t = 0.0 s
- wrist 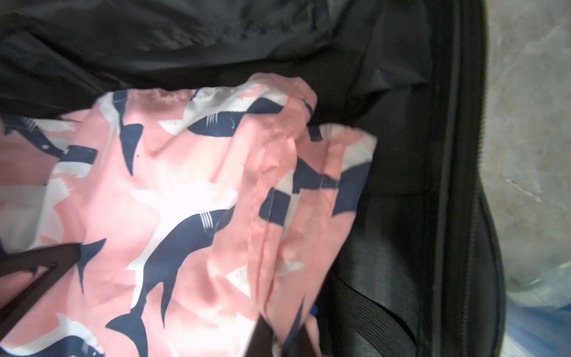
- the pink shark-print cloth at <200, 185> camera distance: 4.8 inches
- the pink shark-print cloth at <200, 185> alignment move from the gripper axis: 1.7 inches to the left, 1.4 inches up
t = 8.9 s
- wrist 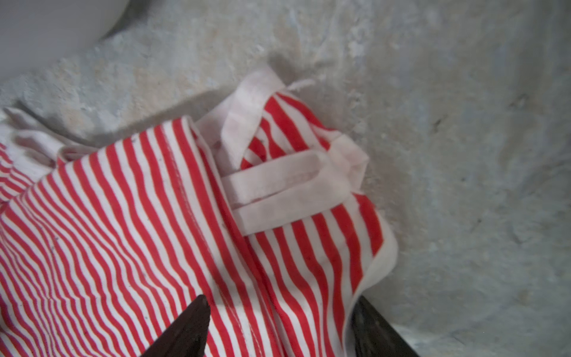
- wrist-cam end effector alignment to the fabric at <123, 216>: 2.9 inches to the left, 1.3 inches up
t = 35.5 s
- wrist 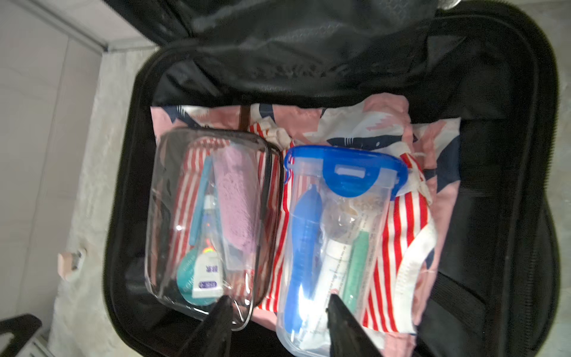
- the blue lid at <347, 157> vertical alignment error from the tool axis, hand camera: 1.6 inches up
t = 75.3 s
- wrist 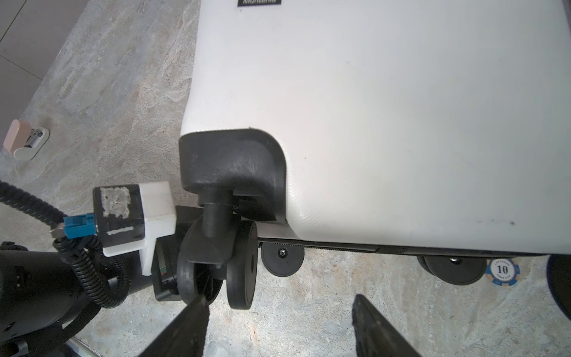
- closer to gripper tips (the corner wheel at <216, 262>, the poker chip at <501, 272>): The corner wheel
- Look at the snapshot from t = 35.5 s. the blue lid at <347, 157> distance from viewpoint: 5.9 inches
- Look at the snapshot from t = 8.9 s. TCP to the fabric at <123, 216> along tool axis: 0.8 inches
